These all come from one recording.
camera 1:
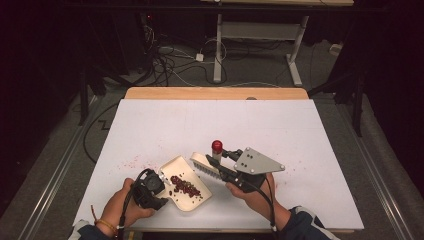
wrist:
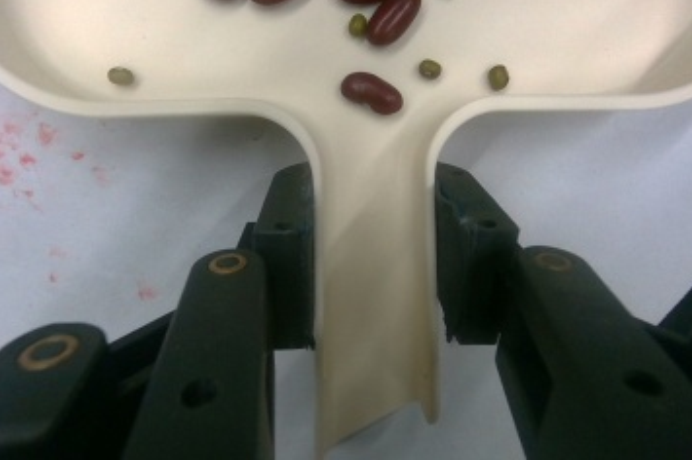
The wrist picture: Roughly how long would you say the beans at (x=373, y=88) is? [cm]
1.4 cm.
